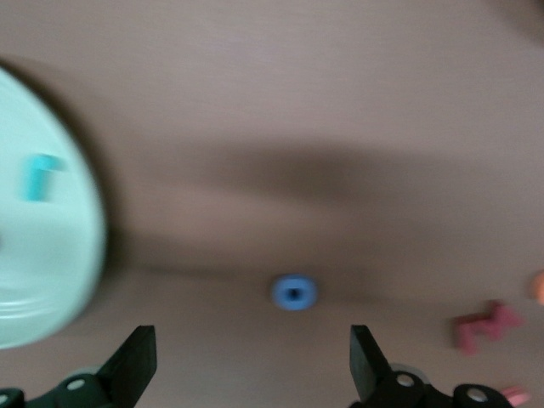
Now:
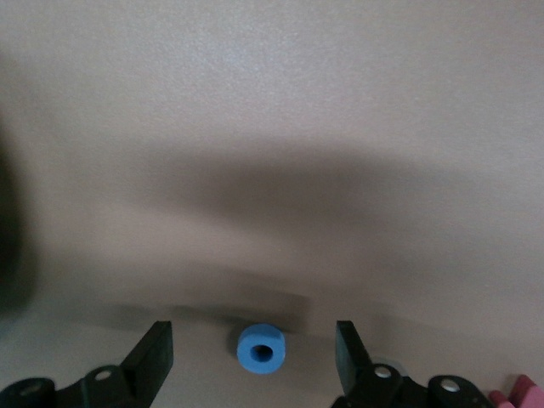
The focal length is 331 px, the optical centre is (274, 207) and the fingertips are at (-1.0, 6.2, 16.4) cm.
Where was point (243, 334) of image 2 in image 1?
[278, 281]
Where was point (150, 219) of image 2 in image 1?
[209, 197]
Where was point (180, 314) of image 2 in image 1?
[230, 268]
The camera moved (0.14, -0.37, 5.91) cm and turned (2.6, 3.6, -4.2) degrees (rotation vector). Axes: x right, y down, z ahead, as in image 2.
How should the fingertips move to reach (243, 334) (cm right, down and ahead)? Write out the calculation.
Same point in image 1: (278, 281)
Lens distortion: small
Corrected for the turn = (278, 281) rotated by (-2.6, -3.6, 4.2) degrees = (251, 296)
Disparity in y = 296 - 334 = -38 px
Pixels from centre = 296 - 207 = 89 px
Depth = (focal length * move down - pixels from centre * move ahead) / disparity = (331 * (-0.37) - 89 * 5.91) / (-38) = (-122.47 - 525.99) / (-38) = -648.46 / (-38) = 17.1 cm
Right of the camera = (x - centre x) * depth / focal length = (243 - 274) * 17.1 / 331 = -1.6 cm
Down from the camera = (y - centre y) * depth / focal length = (334 - 207) * 17.1 / 331 = 6.6 cm
From the fingertips = (right, down, depth) - fingertips = (-1.6, 6.6, 17.1) - (-1.0, 6.2, 16.4) = (-0.6, 0.4, 0.7) cm
Between the fingers? maybe
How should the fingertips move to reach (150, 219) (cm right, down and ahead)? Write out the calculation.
Same point in image 1: (209, 197)
Lens distortion: small
Corrected for the turn = (209, 197) rotated by (-2.6, -3.6, 4.2) degrees = (188, 206)
Disparity in x = 188 - 150 = 38 px
Pixels from centre = 188 - 274 = -86 px
Depth = (focal length * move right - pixels from centre * move ahead) / disparity = (331 * 0.14 - (-86) * 5.91) / 38 = (46.34 - (-508.26)) / 38 = 554.6 / 38 = 14.6 cm
Right of the camera = (x - centre x) * depth / focal length = (150 - 274) * 14.6 / 331 = -5.5 cm
Down from the camera = (y - centre y) * depth / focal length = (219 - 207) * 14.6 / 331 = 0.5 cm
From the fingertips = (right, down, depth) - fingertips = (-5.5, 0.5, 14.6) - (-1.0, 6.2, 16.4) = (-4.5, -5.7, -1.8) cm
Between the fingers? no
